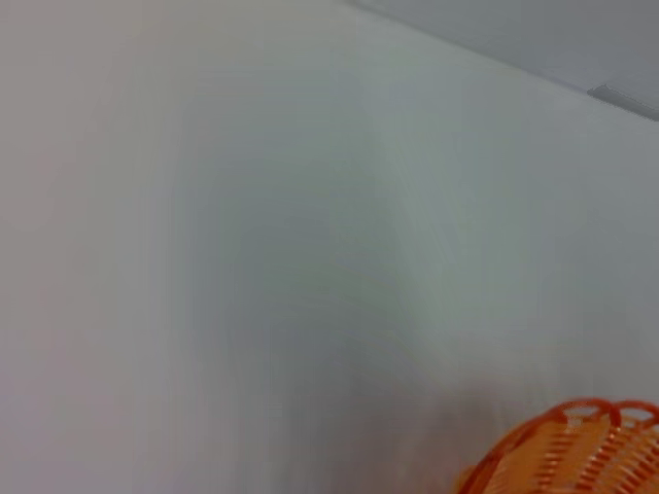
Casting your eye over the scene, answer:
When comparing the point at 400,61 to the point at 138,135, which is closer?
the point at 138,135

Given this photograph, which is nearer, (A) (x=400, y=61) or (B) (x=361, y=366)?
(B) (x=361, y=366)

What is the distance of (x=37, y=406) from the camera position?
21.1 centimetres

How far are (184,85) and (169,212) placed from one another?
0.07 metres

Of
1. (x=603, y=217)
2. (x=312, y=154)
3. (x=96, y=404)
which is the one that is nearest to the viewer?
(x=96, y=404)

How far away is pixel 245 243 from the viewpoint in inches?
10.62

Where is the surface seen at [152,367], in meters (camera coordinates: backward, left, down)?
(-0.234, 0.063, 0.044)

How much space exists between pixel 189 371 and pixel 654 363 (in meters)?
0.29

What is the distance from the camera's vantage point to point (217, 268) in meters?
0.26

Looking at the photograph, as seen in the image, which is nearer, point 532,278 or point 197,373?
point 197,373

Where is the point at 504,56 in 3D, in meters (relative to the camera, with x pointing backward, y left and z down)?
(-0.446, -0.128, -0.137)

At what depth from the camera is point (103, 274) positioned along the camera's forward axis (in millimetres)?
240

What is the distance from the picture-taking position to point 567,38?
0.44 m

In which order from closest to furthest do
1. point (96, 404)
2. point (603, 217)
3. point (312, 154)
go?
1. point (96, 404)
2. point (312, 154)
3. point (603, 217)

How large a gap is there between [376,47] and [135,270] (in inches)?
8.40

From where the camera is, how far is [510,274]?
0.35 meters

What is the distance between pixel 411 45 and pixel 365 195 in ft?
0.44

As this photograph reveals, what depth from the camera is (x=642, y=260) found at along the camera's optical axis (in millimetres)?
428

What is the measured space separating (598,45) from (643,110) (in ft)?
0.37

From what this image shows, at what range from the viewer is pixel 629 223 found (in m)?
0.44

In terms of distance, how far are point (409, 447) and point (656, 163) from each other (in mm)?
369

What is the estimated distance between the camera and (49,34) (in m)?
0.27

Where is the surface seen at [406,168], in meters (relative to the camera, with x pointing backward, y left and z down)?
(-0.344, -0.046, -0.045)
